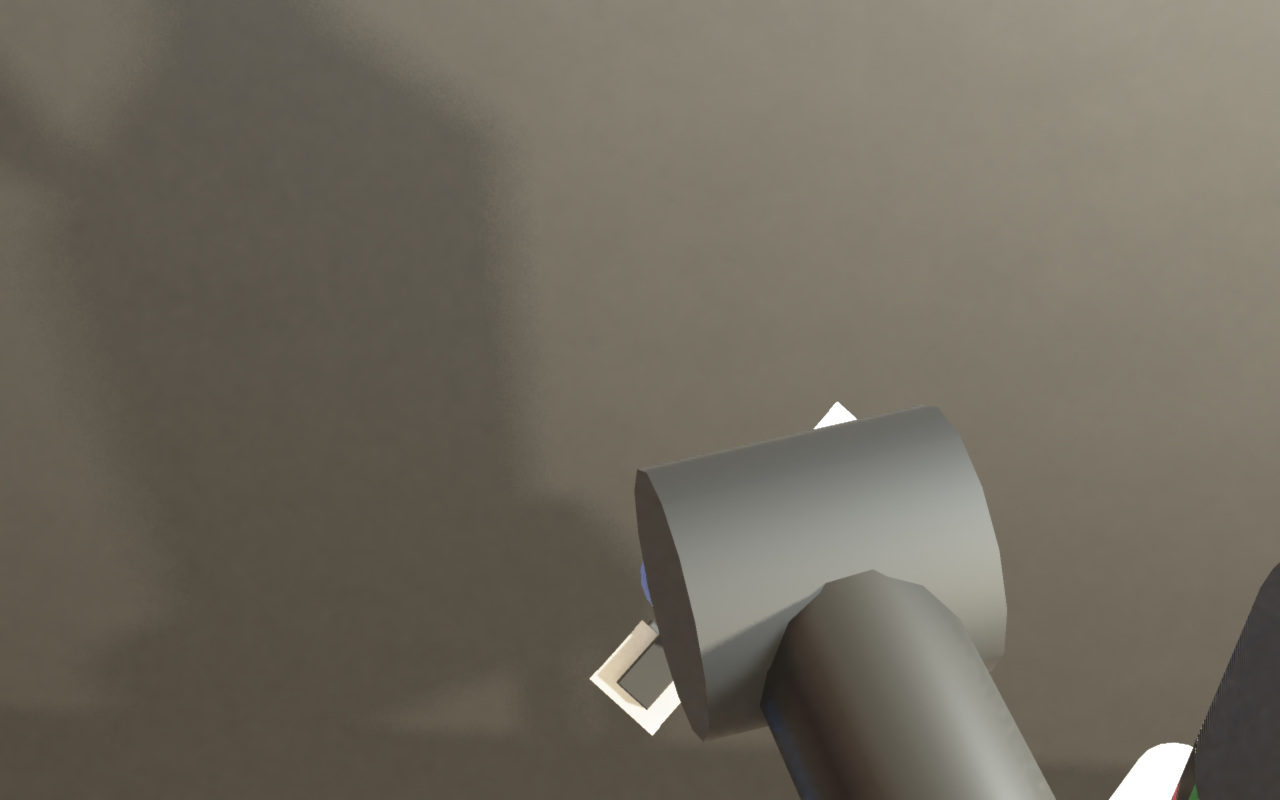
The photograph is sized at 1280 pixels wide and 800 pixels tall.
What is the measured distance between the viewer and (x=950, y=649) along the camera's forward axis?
427mm

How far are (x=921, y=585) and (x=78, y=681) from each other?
1236 mm

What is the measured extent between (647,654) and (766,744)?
0.96 metres

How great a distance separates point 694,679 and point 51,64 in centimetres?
71.2

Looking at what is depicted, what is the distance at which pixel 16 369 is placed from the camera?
126.3 cm

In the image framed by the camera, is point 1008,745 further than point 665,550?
No

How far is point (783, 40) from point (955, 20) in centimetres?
8.0

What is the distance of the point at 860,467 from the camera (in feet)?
1.46

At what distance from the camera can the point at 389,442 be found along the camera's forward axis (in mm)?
1298

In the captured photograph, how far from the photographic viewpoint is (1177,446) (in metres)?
1.25

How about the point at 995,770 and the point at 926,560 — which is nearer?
the point at 995,770

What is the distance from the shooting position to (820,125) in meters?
1.05

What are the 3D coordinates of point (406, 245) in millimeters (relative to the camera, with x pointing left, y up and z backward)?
(124, 82, -1149)

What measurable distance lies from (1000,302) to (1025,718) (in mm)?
467

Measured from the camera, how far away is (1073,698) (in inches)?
58.86

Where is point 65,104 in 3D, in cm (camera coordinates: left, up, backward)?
(28.7, 14.8, -107.8)

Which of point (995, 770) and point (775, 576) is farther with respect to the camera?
point (775, 576)

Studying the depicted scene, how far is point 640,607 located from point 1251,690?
857 mm

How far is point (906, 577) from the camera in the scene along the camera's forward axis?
1.434 ft

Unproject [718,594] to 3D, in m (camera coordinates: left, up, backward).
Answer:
(-0.016, -0.039, -0.432)

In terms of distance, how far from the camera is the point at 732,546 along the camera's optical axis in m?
0.43
